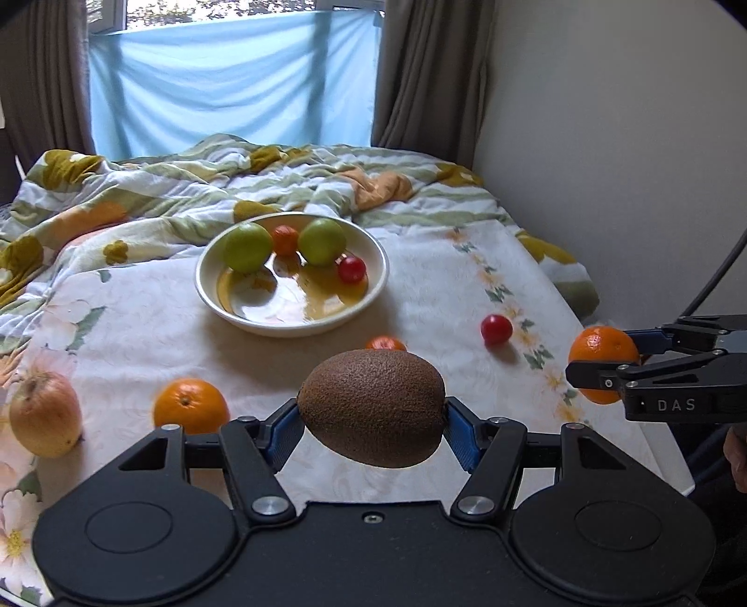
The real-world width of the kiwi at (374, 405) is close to 5.4 cm.
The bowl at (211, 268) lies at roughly 33.0 cm from the camera.
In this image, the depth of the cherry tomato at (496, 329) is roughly 31.8 cm.
